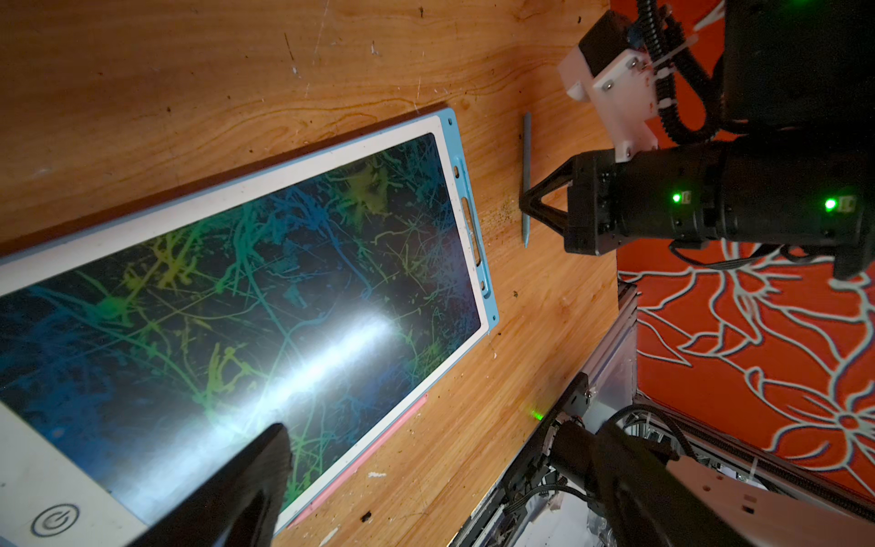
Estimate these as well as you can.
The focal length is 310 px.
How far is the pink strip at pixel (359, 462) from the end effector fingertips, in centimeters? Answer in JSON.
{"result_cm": 16.8}
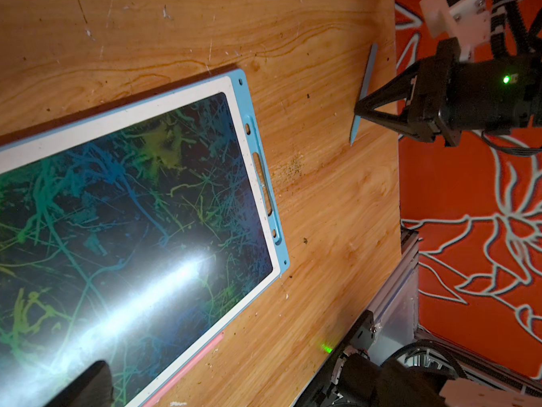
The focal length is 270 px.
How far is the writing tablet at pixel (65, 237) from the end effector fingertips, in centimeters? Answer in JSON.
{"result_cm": 13.0}
